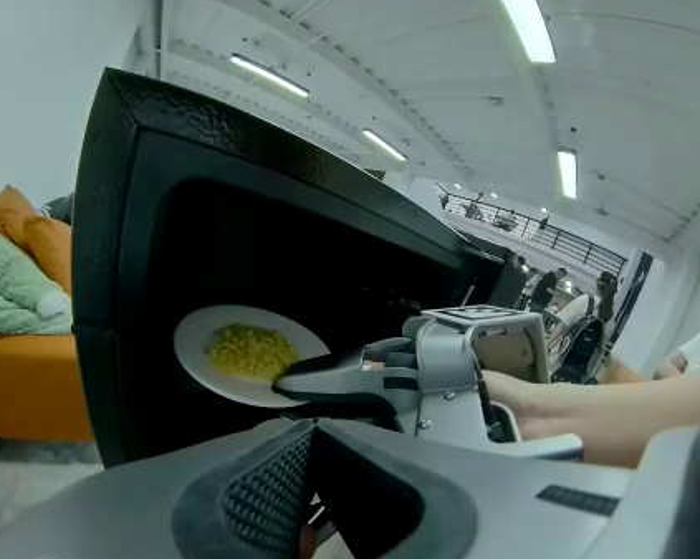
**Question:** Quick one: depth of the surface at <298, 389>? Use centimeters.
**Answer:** About 16.0 centimeters

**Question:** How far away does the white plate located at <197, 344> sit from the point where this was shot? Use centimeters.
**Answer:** About 17.0 centimeters

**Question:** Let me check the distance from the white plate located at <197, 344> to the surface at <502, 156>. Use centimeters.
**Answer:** About 433.4 centimeters

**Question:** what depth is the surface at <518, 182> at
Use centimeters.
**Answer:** About 376.6 centimeters

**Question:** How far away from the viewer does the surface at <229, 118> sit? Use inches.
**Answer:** About 3.6 inches

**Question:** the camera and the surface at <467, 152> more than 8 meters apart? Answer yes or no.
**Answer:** No

